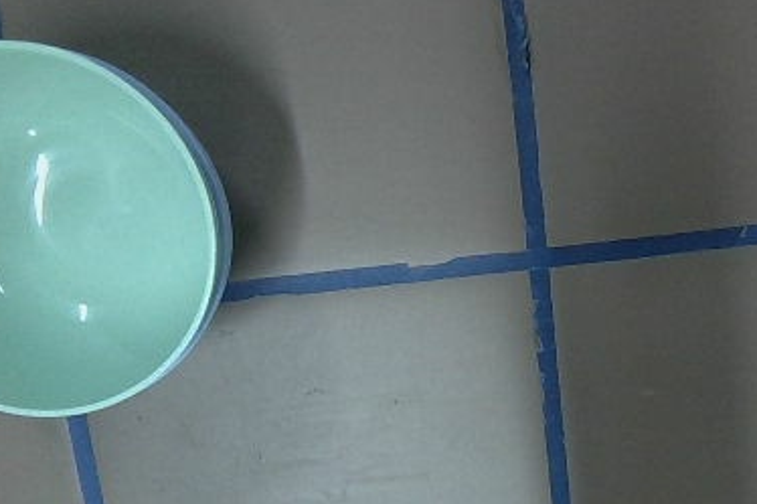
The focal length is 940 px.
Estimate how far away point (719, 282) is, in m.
0.467
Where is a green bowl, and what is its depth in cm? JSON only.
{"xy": [47, 215], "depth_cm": 44.0}
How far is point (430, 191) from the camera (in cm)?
45.5
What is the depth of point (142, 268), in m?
0.447
